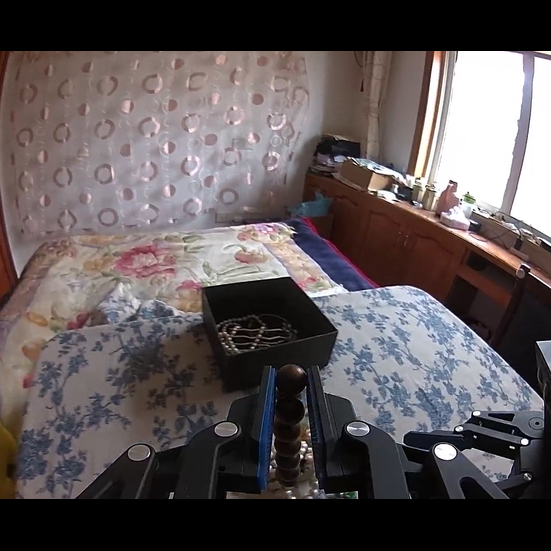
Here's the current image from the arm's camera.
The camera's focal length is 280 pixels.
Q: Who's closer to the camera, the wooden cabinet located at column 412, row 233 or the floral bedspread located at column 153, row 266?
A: floral bedspread
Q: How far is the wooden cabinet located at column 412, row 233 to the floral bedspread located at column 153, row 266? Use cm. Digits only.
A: 132
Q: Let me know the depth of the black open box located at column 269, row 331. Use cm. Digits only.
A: 34
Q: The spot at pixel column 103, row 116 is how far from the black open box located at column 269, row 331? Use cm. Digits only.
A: 196
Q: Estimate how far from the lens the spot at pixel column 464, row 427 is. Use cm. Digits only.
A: 17
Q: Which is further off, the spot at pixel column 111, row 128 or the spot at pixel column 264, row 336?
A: spot at pixel column 111, row 128
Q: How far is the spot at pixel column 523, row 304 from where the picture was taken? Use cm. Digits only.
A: 61
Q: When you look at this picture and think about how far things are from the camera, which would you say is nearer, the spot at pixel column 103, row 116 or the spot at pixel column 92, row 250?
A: spot at pixel column 92, row 250
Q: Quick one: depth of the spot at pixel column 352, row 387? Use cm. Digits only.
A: 30
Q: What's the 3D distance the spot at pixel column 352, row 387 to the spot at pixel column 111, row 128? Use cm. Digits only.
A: 204
